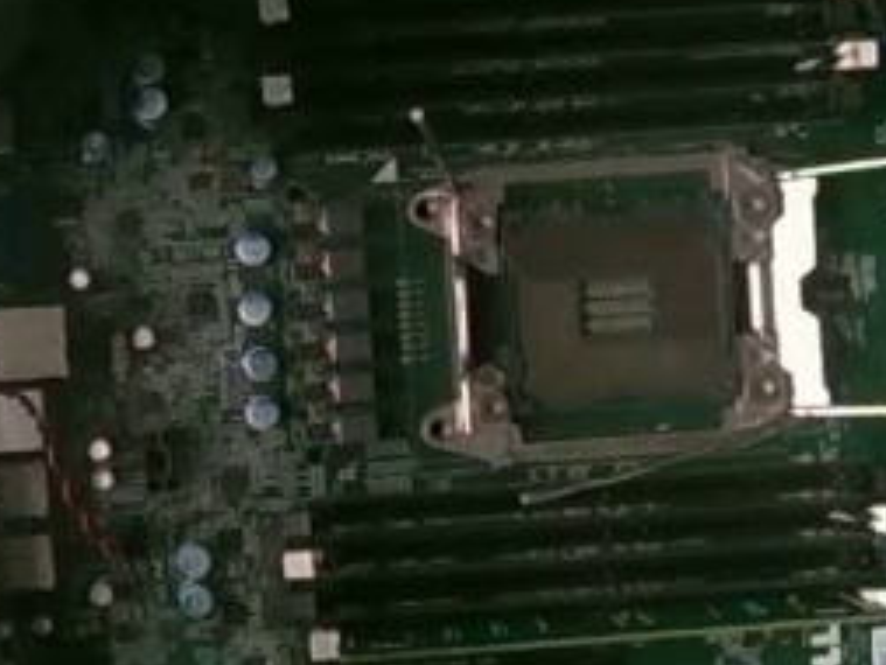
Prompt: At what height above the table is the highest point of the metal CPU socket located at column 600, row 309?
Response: ~2.2 cm.

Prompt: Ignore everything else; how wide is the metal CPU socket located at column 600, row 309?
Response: ~8.2 cm.

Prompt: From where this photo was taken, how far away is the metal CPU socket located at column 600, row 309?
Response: ~35.0 cm.

